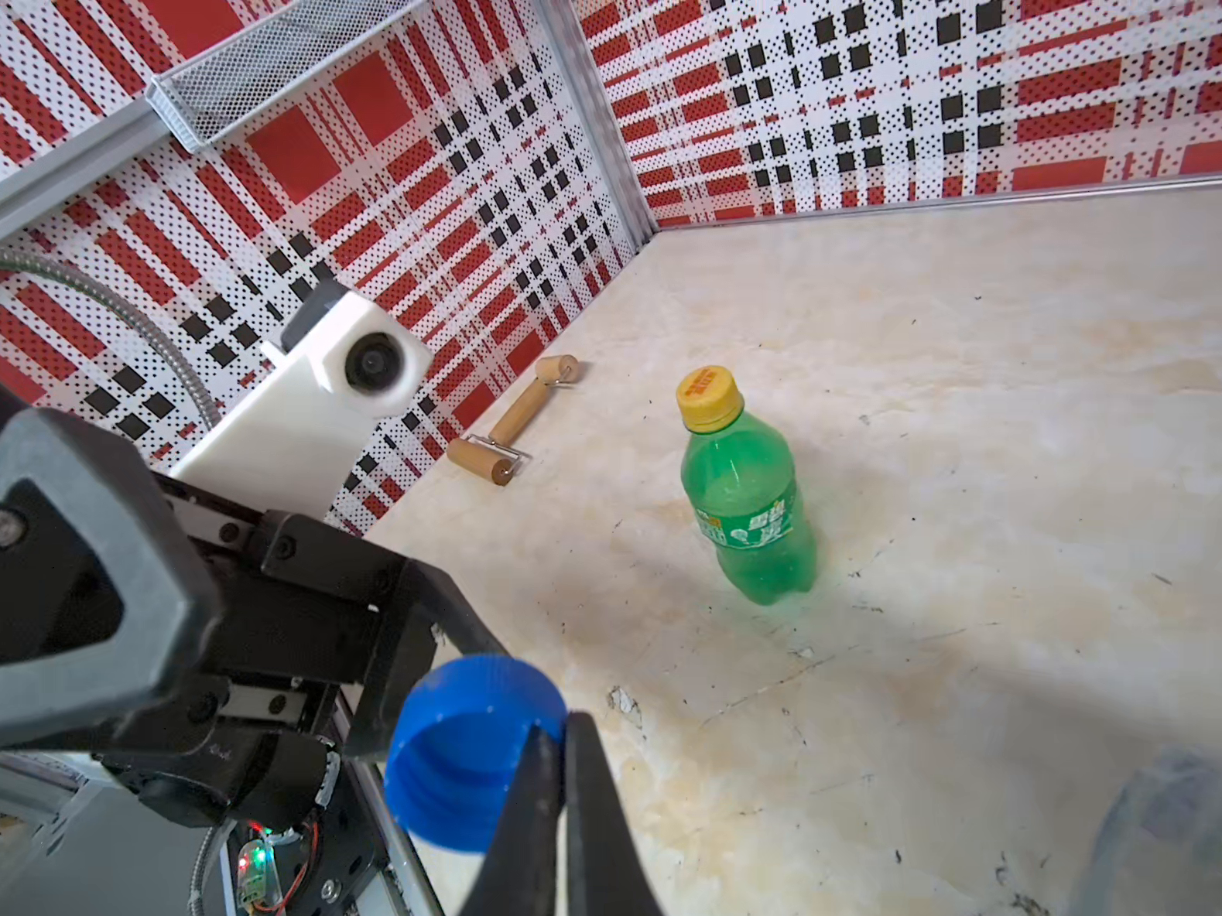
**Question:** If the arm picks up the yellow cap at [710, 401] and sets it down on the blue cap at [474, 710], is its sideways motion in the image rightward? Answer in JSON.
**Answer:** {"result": "no"}

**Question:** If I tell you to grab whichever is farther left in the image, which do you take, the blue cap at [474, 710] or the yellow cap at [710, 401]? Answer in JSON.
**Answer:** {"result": "the blue cap"}

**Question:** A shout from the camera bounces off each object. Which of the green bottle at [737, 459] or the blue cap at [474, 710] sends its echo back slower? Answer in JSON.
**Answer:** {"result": "the green bottle"}

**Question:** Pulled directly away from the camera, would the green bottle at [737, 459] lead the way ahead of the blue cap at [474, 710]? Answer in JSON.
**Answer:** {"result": "yes"}

